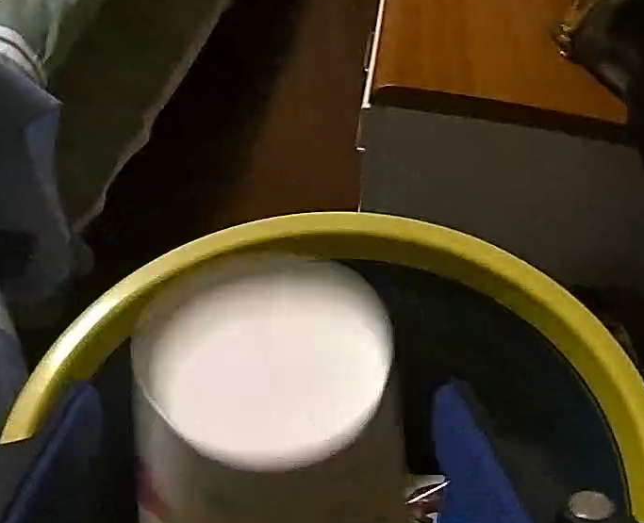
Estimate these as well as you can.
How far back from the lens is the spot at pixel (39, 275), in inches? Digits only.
19.4

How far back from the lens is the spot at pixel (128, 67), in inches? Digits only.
35.4

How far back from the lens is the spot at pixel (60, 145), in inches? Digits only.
29.2

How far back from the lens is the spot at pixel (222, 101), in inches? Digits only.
56.9

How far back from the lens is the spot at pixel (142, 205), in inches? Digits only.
48.1

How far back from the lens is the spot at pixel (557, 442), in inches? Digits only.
8.6

